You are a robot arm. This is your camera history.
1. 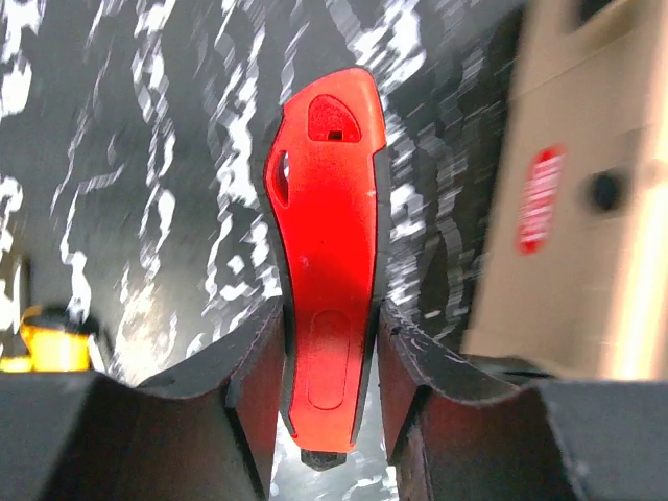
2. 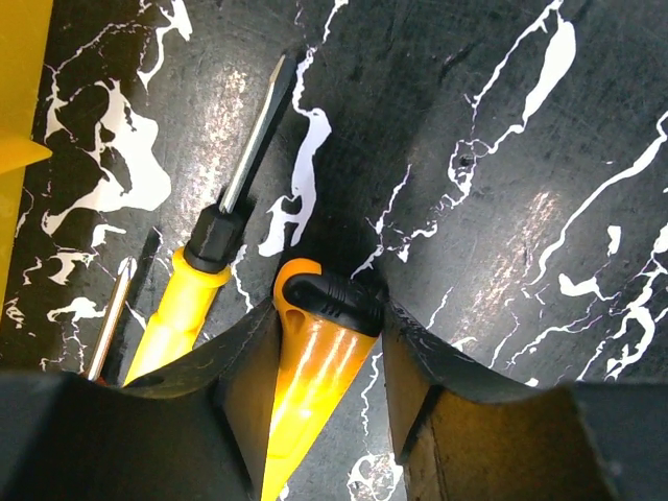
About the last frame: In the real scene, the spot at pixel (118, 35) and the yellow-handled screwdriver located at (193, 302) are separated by 3.2 inches, point to point.
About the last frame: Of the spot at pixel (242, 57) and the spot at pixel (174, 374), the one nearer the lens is the spot at pixel (174, 374).
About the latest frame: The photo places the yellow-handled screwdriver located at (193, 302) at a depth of 5.2 inches.
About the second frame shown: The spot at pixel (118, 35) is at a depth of 4.4 inches.
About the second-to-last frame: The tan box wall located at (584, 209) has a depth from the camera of 9.5 inches.
